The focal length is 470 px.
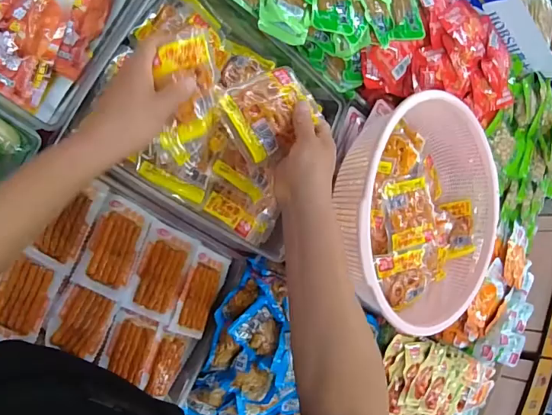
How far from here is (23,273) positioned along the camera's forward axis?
468 mm

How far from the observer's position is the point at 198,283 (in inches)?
24.09

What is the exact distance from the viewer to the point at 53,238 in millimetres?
495

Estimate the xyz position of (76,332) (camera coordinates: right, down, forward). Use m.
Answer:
(-0.228, 0.150, 0.500)

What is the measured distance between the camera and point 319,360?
40.9 centimetres

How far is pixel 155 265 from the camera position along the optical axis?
0.57 meters

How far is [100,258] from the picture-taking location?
0.52m

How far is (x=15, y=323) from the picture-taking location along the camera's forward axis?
0.46m

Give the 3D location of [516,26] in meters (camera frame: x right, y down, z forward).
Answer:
(0.433, -0.305, 0.711)

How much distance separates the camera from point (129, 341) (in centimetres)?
55.0

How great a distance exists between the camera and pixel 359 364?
39.7 centimetres
